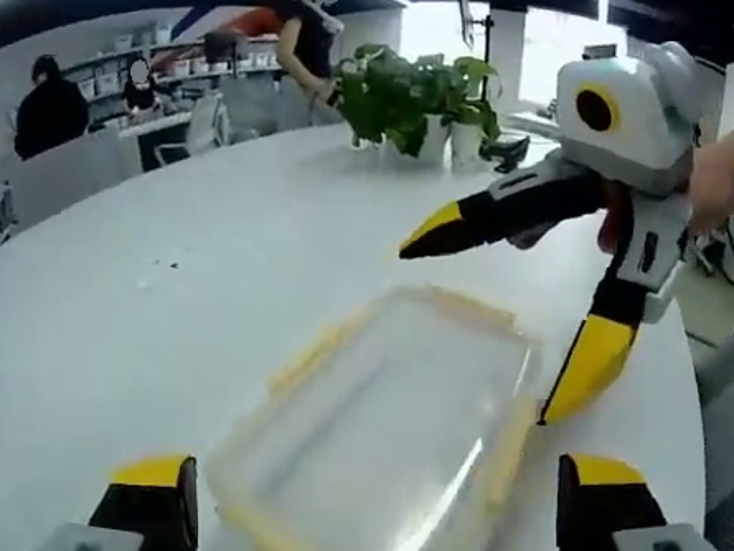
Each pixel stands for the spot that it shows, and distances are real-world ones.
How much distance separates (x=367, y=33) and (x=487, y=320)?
6.924 meters

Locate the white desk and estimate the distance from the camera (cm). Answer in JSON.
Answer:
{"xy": [124, 343], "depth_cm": 27.8}

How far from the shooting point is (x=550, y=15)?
3.967 m

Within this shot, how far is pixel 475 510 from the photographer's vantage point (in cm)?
16.7

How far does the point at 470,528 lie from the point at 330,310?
226 millimetres

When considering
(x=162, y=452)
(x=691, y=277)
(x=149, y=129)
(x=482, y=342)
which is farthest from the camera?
(x=149, y=129)

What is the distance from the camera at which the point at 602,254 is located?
0.458m

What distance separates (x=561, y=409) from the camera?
11.3 centimetres

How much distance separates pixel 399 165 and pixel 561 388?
734mm

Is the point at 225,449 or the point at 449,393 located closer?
the point at 225,449

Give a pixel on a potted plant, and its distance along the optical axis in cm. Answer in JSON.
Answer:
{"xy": [413, 99], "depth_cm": 64.3}

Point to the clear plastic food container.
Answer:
(380, 442)

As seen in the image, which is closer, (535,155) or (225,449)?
(225,449)

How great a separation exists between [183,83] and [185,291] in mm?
5293

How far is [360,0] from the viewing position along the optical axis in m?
5.043

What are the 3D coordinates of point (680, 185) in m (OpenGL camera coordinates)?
(0.164, 0.052, -0.125)

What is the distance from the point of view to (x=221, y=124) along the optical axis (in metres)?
2.657

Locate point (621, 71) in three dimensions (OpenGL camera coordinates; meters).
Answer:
(0.123, 0.106, -0.118)

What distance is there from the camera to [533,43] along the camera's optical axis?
437.3 centimetres

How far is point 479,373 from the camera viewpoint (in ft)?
0.864
